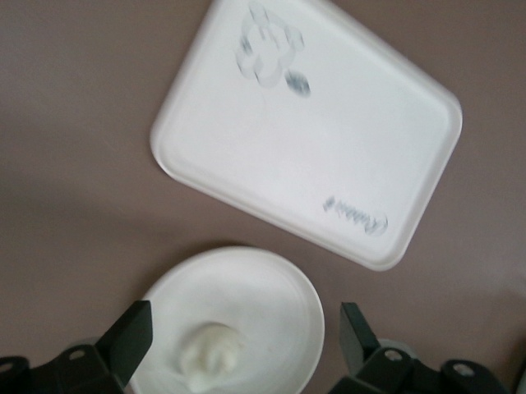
Q1. What move in the plane at right angles to the fingers makes the tool tip face the small cream-white rounded bun head-on, in cm? Use a full sentence.
A1. To aim the arm at the small cream-white rounded bun, jog it 4.7 cm left and 11.0 cm down.

Q2. whats the distance to the plate @ (251, 290) from the gripper fingers
(Unit: cm) Use a full sentence.
A2. The plate @ (251, 290) sits 17.0 cm from the gripper's fingertips.

Q3. Advance the TCP 7 cm along its approach direction: would it remain short of the small cream-white rounded bun? Return a boolean.
A3. true

